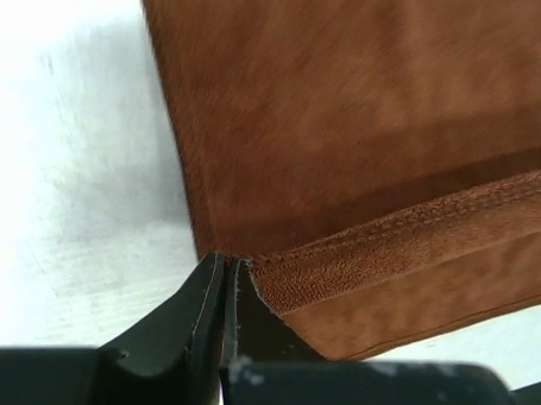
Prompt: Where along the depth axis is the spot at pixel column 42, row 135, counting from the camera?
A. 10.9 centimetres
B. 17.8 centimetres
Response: B

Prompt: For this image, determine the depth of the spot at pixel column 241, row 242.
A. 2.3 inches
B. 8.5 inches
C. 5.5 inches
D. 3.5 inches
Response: B

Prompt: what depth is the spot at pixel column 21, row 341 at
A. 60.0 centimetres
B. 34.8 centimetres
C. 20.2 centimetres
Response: C

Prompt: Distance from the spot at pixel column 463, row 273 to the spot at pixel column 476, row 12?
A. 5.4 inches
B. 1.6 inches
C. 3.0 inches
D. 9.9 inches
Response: A

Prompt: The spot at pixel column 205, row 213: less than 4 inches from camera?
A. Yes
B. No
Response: B

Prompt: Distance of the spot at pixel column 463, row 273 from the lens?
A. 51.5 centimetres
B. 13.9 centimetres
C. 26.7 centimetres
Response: C

